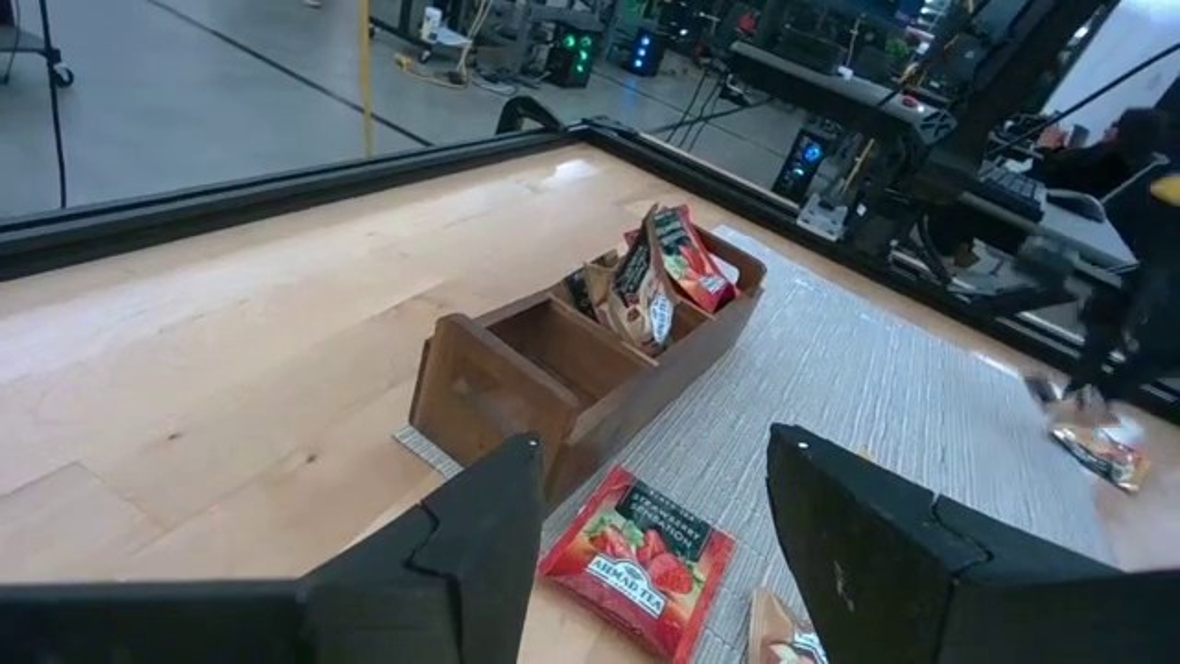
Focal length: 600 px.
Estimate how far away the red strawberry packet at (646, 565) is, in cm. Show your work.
True span ≈ 6.4 cm
Edges: (576, 520), (708, 604)
Span in the image = √((708 − 576)² + (604 − 520)²) = 156 px
Depth = focal length × true span / span in the image = 600 × 6.4 / 156 = 24.6 cm
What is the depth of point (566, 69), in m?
4.309
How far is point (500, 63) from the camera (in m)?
4.356
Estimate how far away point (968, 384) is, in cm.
52.6
